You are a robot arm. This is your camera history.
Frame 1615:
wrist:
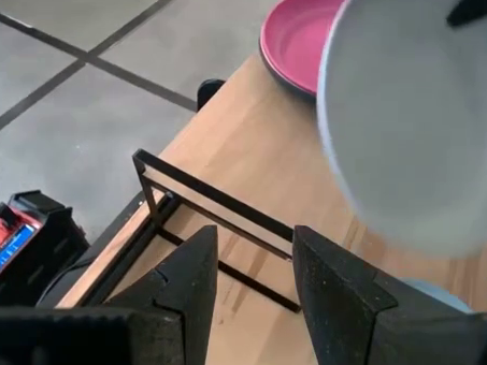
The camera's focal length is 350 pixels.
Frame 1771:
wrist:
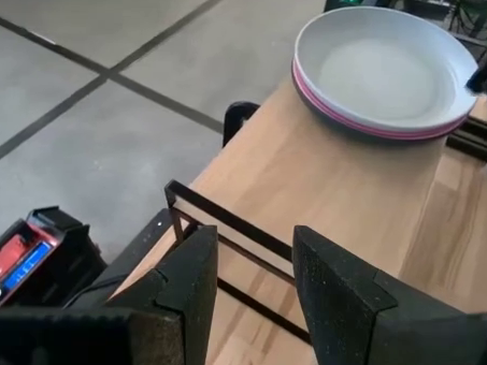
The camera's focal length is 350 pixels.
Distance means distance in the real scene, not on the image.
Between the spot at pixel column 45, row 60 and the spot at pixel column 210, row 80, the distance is 101.6 centimetres.
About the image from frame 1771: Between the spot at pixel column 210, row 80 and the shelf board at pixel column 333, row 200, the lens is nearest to the shelf board at pixel column 333, row 200.
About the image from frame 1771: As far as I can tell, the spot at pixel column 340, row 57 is 42.2 centimetres from the camera.
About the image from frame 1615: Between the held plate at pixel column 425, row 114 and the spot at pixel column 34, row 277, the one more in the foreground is the held plate at pixel column 425, row 114.
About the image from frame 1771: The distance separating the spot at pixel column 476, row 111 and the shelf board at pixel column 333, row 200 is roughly 46.9 centimetres.
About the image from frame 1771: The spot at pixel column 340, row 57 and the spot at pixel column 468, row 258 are 31.2 centimetres apart.
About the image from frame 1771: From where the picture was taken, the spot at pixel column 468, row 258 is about 46.9 centimetres away.
